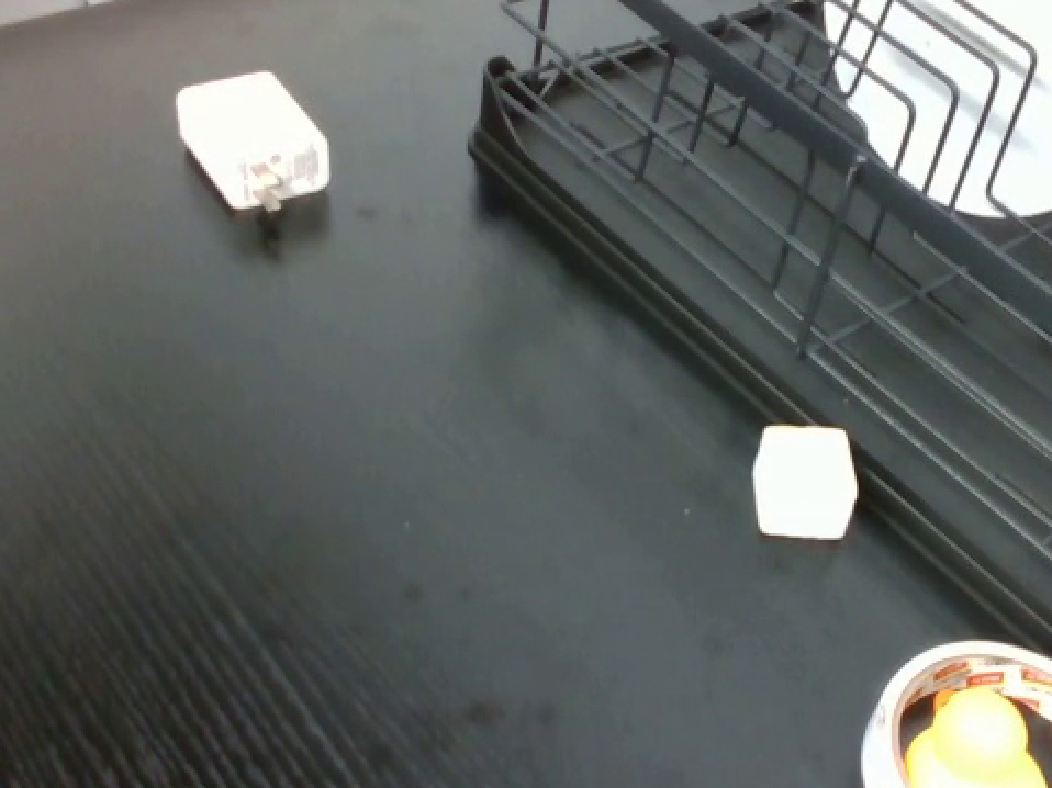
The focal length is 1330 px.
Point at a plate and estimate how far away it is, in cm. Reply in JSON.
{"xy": [947, 7], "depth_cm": 67.9}
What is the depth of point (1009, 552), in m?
0.530
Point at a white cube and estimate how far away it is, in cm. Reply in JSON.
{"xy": [804, 475], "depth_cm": 52.1}
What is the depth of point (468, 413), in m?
0.543
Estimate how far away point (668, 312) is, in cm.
60.1
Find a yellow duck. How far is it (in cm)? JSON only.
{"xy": [976, 778], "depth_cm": 44.5}
